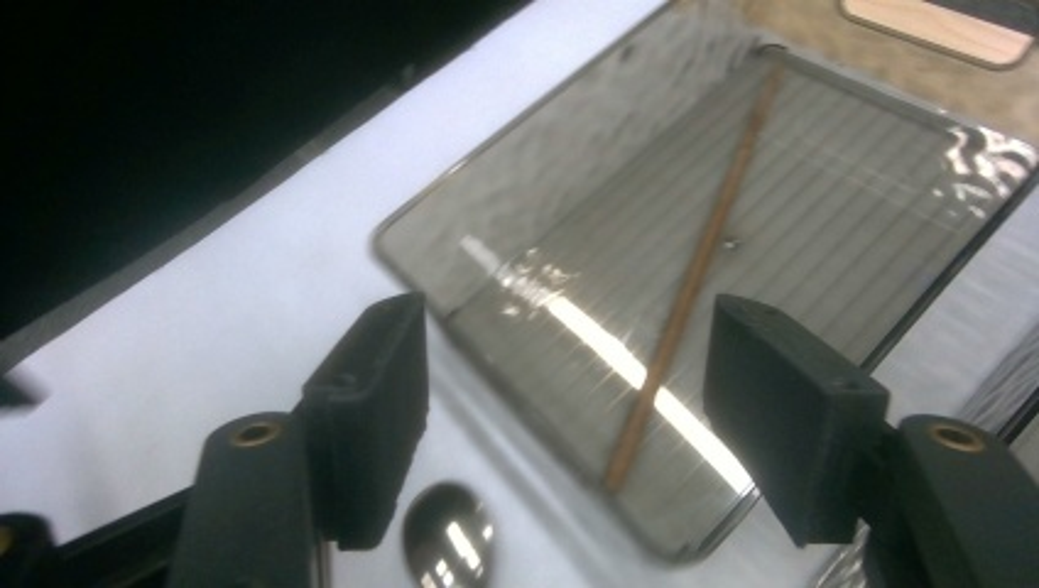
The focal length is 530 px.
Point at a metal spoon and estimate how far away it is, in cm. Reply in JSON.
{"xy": [449, 530], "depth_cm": 21.8}
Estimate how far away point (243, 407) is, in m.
0.268
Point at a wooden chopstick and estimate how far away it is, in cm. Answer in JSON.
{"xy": [626, 452], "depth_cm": 21.8}
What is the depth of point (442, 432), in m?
0.240
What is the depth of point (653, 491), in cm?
20.9
